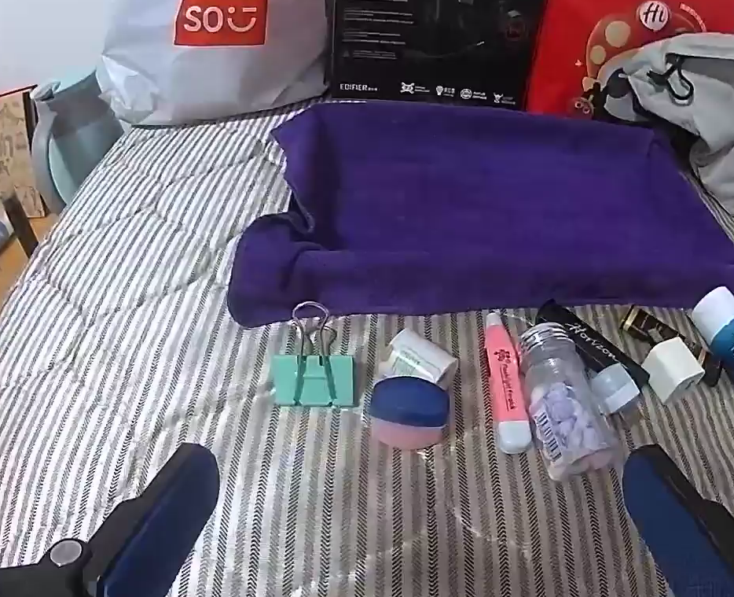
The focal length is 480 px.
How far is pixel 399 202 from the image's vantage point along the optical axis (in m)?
0.360

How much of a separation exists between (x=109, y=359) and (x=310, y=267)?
0.458 feet

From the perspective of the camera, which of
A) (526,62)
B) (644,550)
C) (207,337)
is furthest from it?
(526,62)

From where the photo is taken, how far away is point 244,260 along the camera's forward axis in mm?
259

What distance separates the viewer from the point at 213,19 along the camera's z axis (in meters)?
0.365

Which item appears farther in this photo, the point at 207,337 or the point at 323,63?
the point at 323,63

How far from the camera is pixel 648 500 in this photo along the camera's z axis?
0.086 m

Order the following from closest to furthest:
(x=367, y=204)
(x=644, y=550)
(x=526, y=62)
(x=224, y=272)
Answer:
(x=644, y=550) < (x=224, y=272) < (x=367, y=204) < (x=526, y=62)

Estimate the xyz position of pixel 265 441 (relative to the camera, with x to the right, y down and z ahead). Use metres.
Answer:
(-0.053, 0.072, 0.234)

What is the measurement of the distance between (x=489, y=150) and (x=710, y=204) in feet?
0.792

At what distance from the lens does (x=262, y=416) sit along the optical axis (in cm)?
24.5

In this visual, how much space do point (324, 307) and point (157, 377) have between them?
0.356 feet

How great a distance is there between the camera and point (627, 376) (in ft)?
0.761

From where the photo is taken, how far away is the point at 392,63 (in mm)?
462

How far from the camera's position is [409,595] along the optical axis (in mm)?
180

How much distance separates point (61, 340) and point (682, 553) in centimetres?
33.8

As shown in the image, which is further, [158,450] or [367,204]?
[367,204]

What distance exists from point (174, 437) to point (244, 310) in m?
0.083

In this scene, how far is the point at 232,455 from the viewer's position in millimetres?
228

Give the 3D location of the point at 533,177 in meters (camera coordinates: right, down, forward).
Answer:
(0.143, -0.106, 0.393)

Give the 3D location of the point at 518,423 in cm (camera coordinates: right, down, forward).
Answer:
(7.5, 6.3, 22.7)

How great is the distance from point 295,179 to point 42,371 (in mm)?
216

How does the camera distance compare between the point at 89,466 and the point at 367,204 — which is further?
the point at 367,204
